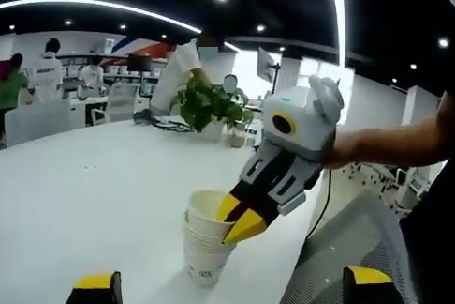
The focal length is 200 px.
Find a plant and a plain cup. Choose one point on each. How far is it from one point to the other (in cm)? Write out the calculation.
Plant: at (202, 102), depth: about 80.2 cm
Plain cup: at (204, 203), depth: about 25.1 cm
Gap in the image plane: about 37.0 cm
Depth gap = 80.2 - 25.1 = 55.1 cm
Distance = sqrt(gap in the image plane^2 + depth gap^2) = sqrt(37.0^2 + 55.1^2) = 66.4 cm
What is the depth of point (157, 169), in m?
0.58
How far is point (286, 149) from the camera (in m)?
0.23
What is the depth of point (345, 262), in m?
0.29
